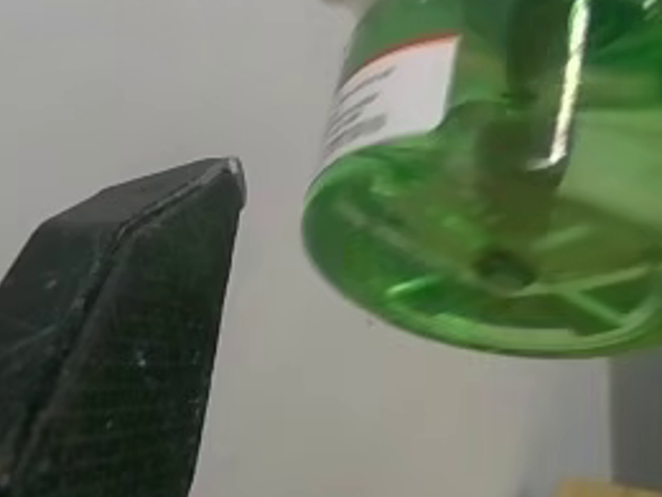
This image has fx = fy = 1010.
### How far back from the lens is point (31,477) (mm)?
Approximately 67 millimeters

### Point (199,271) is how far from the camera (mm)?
Approximately 94 millimeters

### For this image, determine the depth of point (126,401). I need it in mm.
Approximately 78 millimeters

